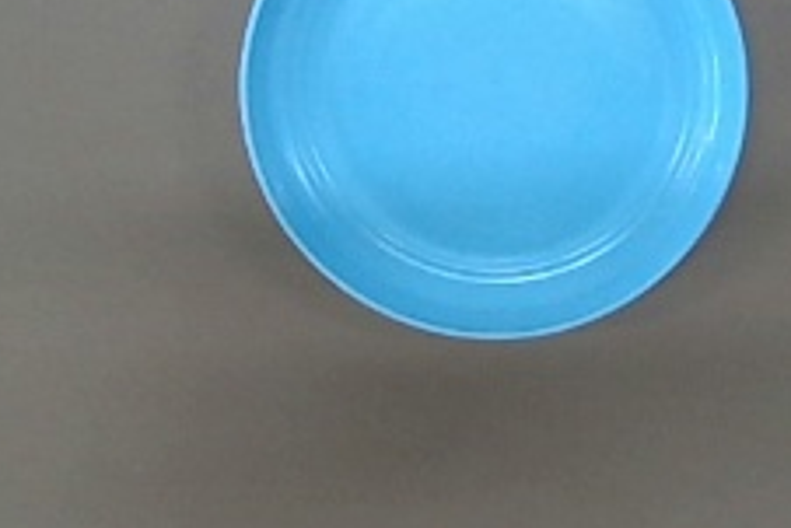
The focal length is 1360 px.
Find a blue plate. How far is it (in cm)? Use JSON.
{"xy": [491, 78], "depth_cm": 54.4}
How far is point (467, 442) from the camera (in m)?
0.578
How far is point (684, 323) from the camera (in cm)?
56.5
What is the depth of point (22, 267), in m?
0.573
